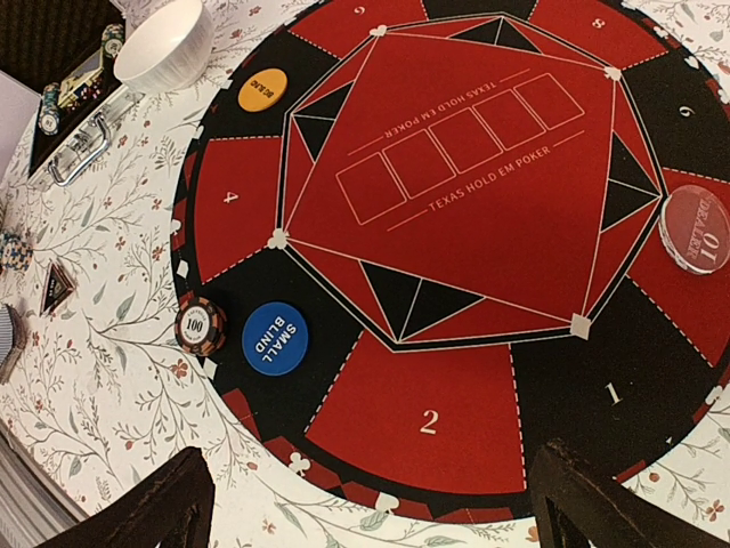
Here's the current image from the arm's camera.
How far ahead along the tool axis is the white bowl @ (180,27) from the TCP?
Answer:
Roughly 35.1 centimetres.
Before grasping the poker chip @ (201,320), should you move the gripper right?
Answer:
Nope
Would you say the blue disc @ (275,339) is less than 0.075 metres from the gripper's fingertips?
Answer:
Nope
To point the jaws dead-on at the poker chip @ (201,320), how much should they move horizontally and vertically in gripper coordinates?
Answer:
In the end effector's frame, pointing the fingers straight at the poker chip @ (201,320) calls for a shift of 11.4 centimetres to the left and 4.9 centimetres down.
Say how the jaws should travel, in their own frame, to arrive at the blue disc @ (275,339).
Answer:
The fingertips will meet the blue disc @ (275,339) after a gripper-frame move of 6.0 centimetres to the left, 5.7 centimetres down and 14.2 centimetres forward.
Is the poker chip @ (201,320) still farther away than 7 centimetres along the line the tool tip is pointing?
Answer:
Yep
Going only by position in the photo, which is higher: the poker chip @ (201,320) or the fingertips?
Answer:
The poker chip @ (201,320) is higher in the photo.
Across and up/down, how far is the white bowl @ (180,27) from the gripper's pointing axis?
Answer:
In the end effector's frame, pointing the fingers straight at the white bowl @ (180,27) calls for a shift of 20.2 centimetres to the left and 18.5 centimetres up.
